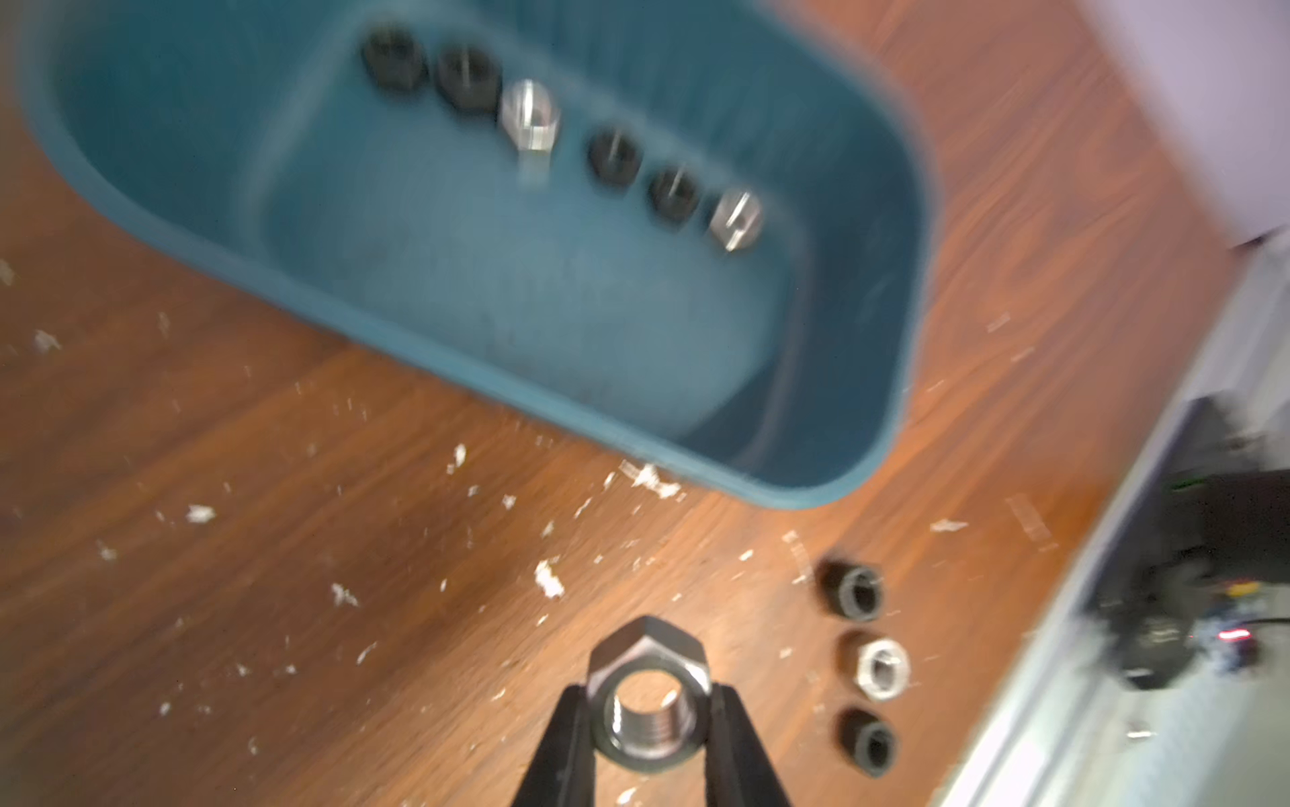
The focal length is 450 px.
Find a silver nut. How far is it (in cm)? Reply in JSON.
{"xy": [531, 113], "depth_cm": 19.4}
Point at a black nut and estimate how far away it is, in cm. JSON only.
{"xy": [467, 74], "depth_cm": 18.7}
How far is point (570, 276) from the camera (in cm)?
20.0
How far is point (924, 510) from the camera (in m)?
0.25
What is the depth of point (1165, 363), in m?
0.34
